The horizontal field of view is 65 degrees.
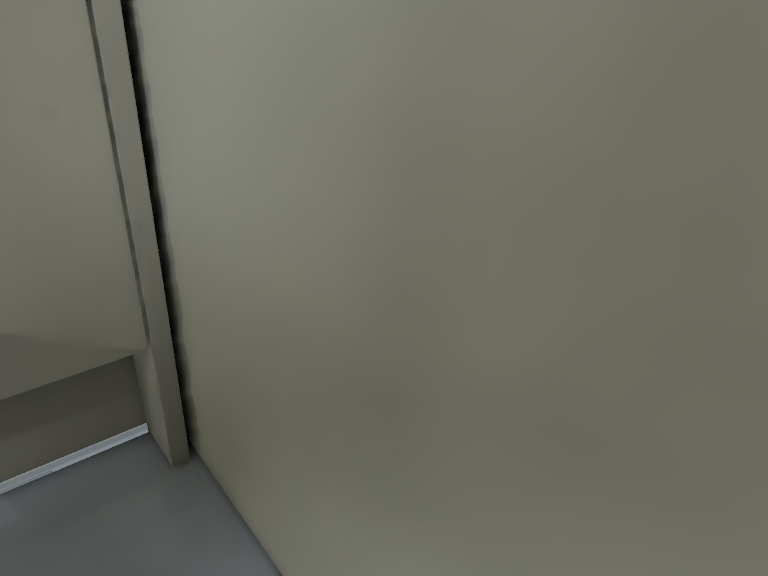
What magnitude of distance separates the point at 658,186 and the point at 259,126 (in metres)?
0.222

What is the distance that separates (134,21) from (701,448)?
432mm

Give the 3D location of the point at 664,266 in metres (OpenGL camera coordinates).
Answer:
(0.076, 0.006, -0.163)

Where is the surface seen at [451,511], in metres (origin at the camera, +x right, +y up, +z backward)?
(0.032, -0.105, -0.281)

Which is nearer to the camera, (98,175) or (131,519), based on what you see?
(98,175)

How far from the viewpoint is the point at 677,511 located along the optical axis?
18.2cm

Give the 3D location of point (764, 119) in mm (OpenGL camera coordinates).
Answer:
(85, 38, -134)

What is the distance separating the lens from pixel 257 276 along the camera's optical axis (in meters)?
0.380

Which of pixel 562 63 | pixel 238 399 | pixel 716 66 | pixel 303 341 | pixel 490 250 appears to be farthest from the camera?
pixel 238 399

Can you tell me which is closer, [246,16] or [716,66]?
[716,66]

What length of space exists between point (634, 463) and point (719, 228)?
0.268 feet

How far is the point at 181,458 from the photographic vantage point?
0.617 meters

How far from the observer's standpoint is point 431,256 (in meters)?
0.239

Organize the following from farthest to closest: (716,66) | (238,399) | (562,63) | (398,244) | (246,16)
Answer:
(238,399)
(246,16)
(398,244)
(562,63)
(716,66)

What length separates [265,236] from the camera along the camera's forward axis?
1.160 feet

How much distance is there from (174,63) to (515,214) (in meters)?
0.285

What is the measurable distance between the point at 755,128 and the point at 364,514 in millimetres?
295

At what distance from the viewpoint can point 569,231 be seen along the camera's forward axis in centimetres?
18.4

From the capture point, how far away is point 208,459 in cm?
60.7

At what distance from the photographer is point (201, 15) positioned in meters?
0.337

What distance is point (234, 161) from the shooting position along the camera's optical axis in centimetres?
35.7

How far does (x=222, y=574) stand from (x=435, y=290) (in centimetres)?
40.4
